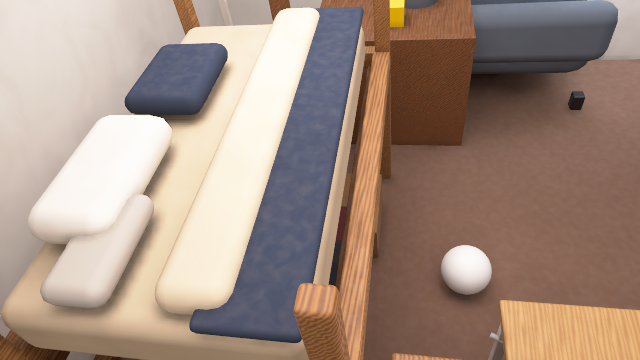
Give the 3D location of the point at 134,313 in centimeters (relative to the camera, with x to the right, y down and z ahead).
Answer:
(-51.4, 37.0, 128.4)

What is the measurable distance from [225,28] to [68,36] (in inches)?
29.56

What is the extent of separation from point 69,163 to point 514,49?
107.63 inches

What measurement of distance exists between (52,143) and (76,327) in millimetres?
1186

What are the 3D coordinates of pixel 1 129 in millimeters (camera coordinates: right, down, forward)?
(-1303, -207, 1895)

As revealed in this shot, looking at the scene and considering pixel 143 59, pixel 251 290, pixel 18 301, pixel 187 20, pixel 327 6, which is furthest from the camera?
pixel 327 6

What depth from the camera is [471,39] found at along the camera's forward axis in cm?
270.8

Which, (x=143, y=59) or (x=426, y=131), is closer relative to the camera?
(x=143, y=59)

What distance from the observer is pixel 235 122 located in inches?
65.63

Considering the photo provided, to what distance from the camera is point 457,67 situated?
112.38 inches

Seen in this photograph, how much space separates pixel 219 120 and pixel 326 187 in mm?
639

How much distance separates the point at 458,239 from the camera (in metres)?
2.76

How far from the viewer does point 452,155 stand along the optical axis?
3249mm

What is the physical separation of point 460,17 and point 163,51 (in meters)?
1.82

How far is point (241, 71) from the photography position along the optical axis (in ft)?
6.84

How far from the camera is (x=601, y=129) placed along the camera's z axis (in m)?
3.25

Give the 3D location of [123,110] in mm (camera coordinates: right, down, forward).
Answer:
(-1142, -404, 2693)

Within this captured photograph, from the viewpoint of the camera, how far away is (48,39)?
2124mm

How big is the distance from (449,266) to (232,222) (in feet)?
4.76

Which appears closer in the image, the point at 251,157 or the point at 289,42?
the point at 251,157

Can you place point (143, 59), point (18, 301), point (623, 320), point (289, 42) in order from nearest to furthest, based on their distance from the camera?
1. point (18, 301)
2. point (623, 320)
3. point (289, 42)
4. point (143, 59)

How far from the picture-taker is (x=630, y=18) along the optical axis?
3534mm

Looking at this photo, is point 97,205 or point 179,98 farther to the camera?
point 179,98
